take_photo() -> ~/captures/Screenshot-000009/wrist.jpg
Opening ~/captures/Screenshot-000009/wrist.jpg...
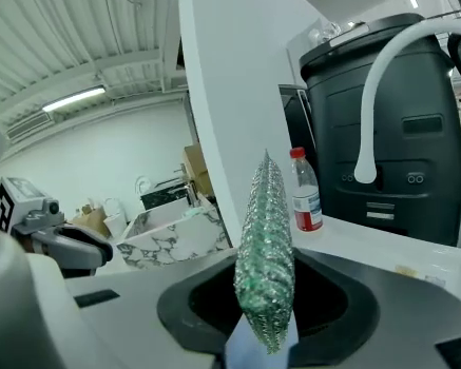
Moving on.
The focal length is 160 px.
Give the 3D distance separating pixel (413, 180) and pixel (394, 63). 362mm.
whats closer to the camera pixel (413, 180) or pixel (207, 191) Pixel (413, 180).
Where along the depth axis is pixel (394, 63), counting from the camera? 217mm.
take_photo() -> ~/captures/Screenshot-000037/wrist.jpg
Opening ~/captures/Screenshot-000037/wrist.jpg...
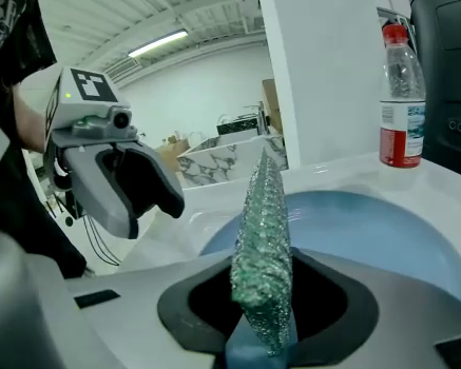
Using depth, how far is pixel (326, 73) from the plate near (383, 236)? 303mm.
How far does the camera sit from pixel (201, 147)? 900mm.
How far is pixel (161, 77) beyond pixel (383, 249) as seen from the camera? 3338mm.
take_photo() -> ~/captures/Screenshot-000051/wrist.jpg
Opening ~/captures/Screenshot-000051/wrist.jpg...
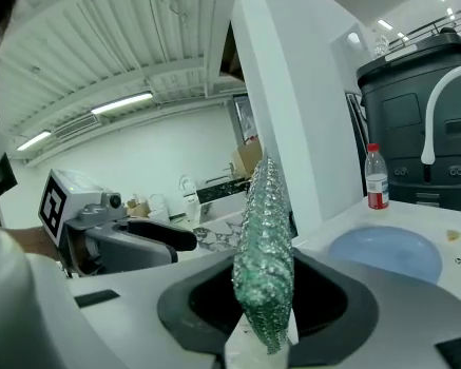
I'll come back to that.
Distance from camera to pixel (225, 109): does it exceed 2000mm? Yes.
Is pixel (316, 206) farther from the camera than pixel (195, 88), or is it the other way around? Pixel (195, 88).
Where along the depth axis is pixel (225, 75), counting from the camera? 2686mm.
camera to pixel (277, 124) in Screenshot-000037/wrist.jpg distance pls 1298mm.
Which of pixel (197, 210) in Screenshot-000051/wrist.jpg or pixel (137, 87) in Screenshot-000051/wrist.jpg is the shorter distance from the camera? Pixel (197, 210) in Screenshot-000051/wrist.jpg.
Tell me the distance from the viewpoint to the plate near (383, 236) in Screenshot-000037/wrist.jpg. 120mm.
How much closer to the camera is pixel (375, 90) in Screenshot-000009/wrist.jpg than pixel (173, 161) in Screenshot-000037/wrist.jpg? 3439mm.
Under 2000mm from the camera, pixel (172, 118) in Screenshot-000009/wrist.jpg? No.
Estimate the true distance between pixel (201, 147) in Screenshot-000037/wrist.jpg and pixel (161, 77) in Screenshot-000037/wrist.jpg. 3844mm.
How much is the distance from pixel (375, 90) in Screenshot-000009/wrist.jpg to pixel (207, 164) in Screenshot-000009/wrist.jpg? 547mm.
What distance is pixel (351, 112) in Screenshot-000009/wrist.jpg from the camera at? 389mm.
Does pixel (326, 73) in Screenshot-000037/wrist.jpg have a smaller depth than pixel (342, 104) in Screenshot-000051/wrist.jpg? Yes.
